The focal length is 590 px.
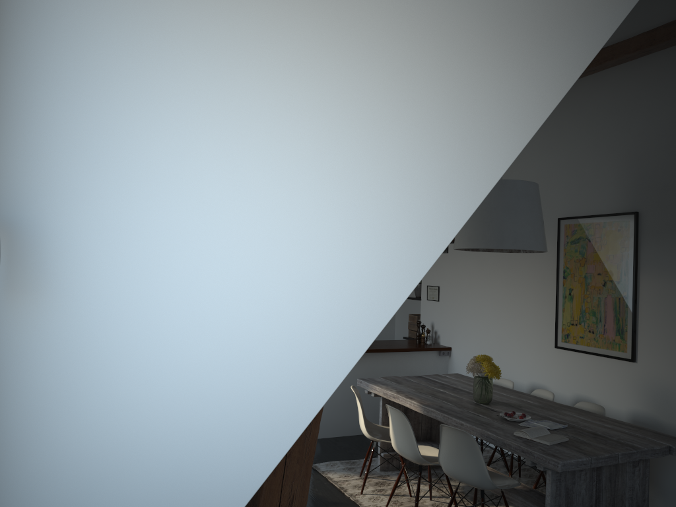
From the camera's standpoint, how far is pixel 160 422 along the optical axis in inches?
41.6

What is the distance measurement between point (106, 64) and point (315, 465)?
4722 millimetres

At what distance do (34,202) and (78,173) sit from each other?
0.09 metres

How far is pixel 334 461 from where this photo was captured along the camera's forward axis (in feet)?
17.6

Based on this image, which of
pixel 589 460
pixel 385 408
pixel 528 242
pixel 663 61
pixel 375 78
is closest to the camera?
pixel 375 78

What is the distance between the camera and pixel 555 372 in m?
5.31

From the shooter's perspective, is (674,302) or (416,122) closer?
(416,122)

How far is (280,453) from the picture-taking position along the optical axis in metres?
1.16

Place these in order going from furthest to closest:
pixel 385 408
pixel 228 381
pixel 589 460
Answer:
1. pixel 385 408
2. pixel 589 460
3. pixel 228 381

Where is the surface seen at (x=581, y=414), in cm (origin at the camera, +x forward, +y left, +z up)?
(424, -176, -116)

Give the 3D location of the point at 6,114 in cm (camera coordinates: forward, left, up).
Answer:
(96, 54, 23)

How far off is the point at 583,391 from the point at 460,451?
74.3 inches

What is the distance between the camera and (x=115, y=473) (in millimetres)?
1024

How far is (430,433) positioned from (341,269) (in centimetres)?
452

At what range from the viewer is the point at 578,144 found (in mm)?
5194

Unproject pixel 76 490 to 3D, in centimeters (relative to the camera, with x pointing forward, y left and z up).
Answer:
(100, 44, -40)

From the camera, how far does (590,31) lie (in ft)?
5.01

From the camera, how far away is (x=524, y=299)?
5.71 meters

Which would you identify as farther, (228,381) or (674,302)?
(674,302)

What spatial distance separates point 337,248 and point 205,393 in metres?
0.38

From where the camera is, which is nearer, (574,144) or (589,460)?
(589,460)

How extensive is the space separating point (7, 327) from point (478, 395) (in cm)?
393

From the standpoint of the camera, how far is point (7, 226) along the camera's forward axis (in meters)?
0.96
